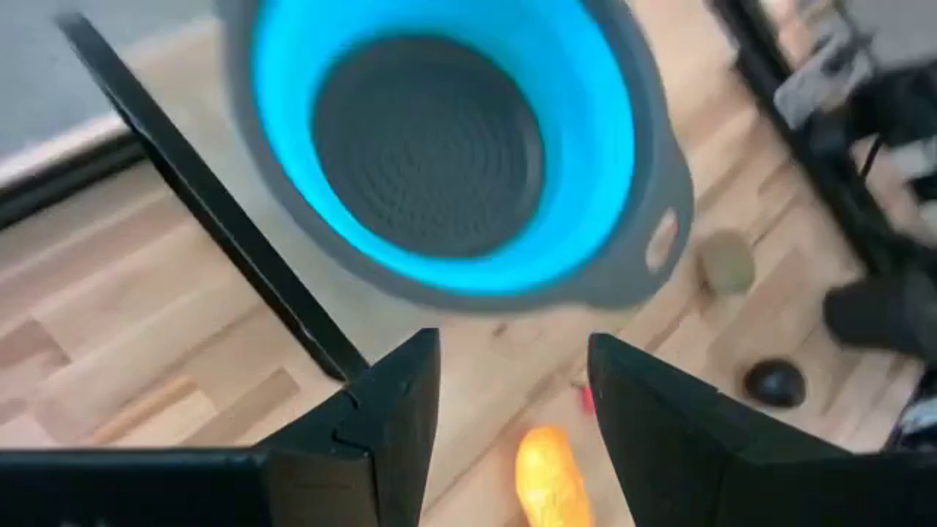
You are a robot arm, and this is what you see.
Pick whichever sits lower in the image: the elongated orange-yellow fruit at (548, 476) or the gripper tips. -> the elongated orange-yellow fruit at (548, 476)
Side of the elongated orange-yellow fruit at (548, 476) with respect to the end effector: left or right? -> right
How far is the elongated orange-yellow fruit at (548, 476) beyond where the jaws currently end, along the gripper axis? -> approx. 201 millimeters
